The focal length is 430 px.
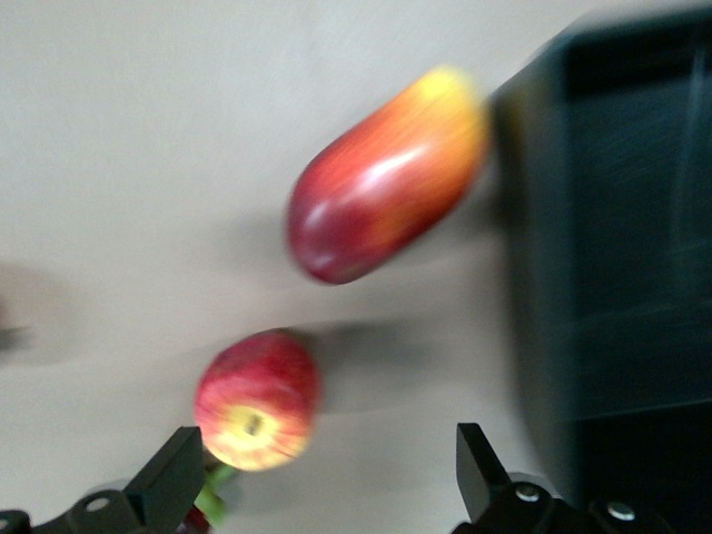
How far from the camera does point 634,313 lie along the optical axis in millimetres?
268

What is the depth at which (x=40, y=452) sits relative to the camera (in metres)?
0.311

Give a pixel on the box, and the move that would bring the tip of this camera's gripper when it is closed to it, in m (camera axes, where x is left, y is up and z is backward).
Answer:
(624, 245), offset (-0.168, 0.078, -0.091)

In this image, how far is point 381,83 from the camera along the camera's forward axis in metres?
0.231

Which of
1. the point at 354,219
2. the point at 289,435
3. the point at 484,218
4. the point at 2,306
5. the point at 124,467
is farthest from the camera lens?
the point at 124,467

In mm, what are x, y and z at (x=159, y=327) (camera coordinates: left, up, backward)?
(129, -36, -277)

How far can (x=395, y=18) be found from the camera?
0.221 m

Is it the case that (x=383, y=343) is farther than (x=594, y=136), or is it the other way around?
(x=383, y=343)

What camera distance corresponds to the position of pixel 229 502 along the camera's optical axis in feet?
1.053

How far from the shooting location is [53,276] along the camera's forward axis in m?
0.267

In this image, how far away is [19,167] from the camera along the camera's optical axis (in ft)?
0.806

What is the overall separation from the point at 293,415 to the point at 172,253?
0.398 ft

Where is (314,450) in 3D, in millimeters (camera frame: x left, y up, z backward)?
(32, -127, -306)

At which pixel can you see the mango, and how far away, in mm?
[384, 179], 192 mm

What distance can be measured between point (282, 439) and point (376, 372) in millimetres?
80

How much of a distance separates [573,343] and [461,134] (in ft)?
0.535

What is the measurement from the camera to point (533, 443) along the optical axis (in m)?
0.295

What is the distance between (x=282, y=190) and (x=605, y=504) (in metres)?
0.207

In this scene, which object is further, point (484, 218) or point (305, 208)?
point (484, 218)
